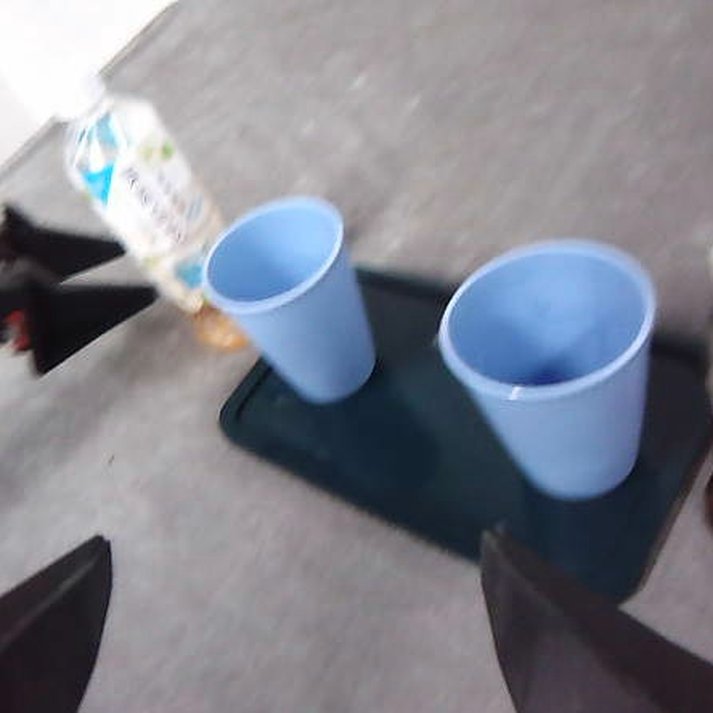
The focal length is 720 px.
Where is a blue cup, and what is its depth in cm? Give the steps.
Position in the image: (546, 330)
Edges: (529, 478), (556, 240)
Size in the image = √((556 − 529)² + (478 − 240)²) = 240 px
Physical size ≈ 11.6 cm
Distance = focal length × physical size ÷ size in the image = 720 × 11.6 ÷ 240 = 34.8 cm
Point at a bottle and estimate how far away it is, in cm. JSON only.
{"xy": [132, 172], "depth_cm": 42.0}
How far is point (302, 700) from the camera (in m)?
0.359
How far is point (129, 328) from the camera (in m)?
0.595
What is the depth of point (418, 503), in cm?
39.3
